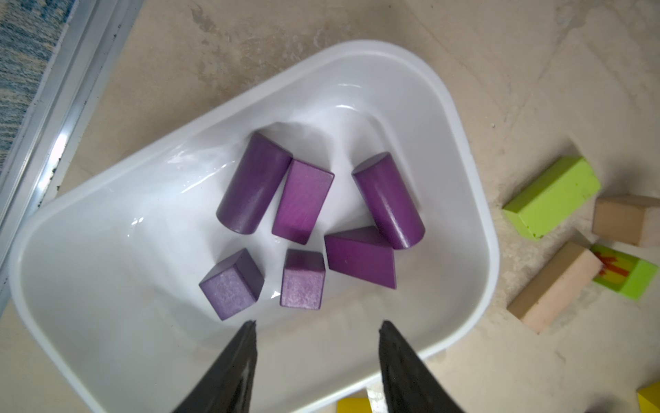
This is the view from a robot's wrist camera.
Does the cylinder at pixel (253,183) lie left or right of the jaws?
left
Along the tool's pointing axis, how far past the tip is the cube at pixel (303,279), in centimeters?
5.5 cm
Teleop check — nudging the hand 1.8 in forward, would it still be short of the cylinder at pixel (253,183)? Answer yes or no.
yes
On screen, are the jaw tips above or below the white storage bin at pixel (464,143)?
below
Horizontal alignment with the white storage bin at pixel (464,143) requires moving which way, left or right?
right
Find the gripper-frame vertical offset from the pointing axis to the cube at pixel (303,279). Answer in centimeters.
down: 2.7 cm
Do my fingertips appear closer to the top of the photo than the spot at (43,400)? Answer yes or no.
yes
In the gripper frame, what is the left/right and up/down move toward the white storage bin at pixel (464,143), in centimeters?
right: 7.0 cm / up: 6.1 cm
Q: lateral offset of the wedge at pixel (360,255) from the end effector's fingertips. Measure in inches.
right: 1.1 in
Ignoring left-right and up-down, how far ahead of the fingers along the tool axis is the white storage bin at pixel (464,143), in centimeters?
4.8 cm
